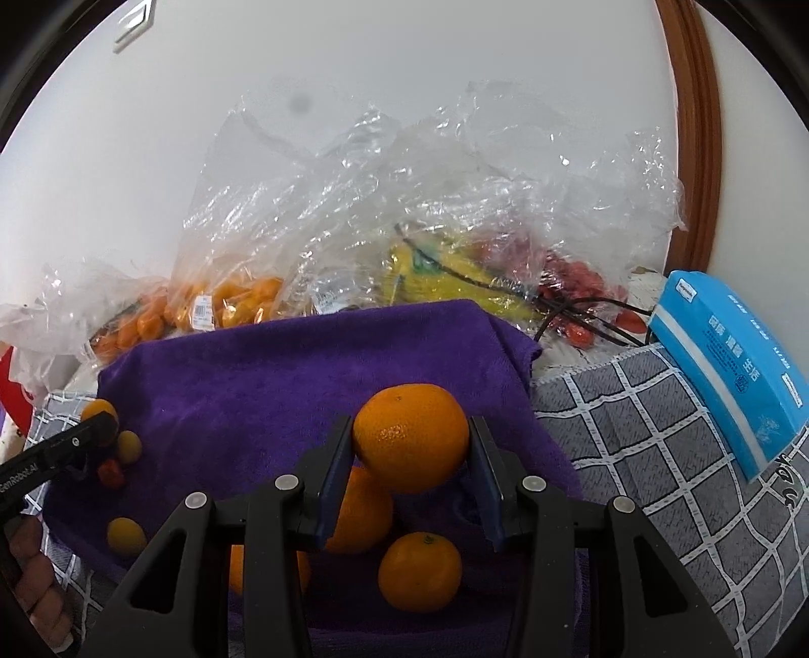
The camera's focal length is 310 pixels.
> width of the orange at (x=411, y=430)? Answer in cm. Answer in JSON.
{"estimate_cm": 4.0}
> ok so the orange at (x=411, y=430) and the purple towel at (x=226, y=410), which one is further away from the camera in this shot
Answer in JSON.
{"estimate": "purple towel"}
